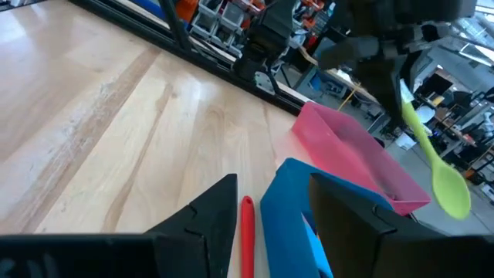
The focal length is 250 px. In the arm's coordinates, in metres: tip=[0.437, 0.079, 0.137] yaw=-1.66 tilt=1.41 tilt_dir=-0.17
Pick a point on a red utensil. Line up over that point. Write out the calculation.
Red utensil: pixel (247, 231)
Going straight down, the gripper lands: below the picture
Error right in the picture ~ 0.057 m
Error up in the picture ~ 0.092 m
Picture right, in the arm's axes = (cos(yaw), sin(yaw)) = (cos(-1.66), sin(-1.66)) = (-0.089, -0.996)
Picture up, in the arm's axes = (-sin(yaw), cos(yaw)) = (0.996, -0.089)
Move = error right * picture right + error up * picture up = 0.057 * (-0.089, -0.996) + 0.092 * (0.996, -0.089) = (0.087, -0.065) m
Target = tip + move = (0.437, 0.079) + (0.087, -0.065) = (0.524, 0.014) m
Length of the move = sqrt(0.087**2 + (-0.065)**2) = 0.109 m
Already lined up (within 0.02 m)? 0.109 >= 0.02, so no
